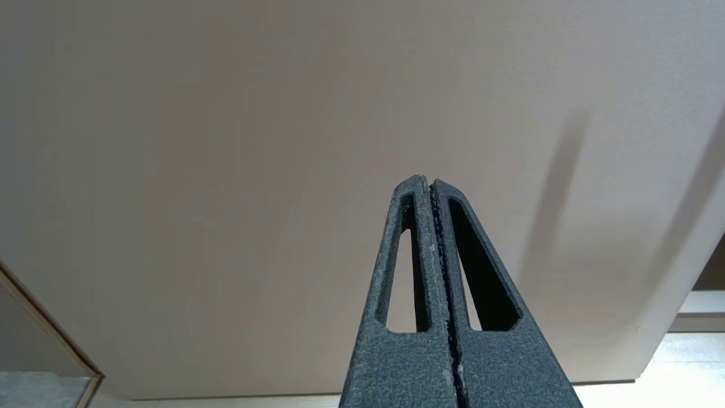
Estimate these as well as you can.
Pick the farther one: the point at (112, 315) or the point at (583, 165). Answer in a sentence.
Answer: My answer is the point at (112, 315).
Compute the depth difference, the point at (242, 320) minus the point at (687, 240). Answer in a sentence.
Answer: It's 5.1 inches farther away.
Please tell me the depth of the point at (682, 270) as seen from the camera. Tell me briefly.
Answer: 24.1 inches, roughly.
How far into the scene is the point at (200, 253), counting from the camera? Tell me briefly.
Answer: 24.2 inches or so.
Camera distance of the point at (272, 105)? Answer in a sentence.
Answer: That's 18.6 inches.
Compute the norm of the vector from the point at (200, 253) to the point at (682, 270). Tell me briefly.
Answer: ~25.5 inches
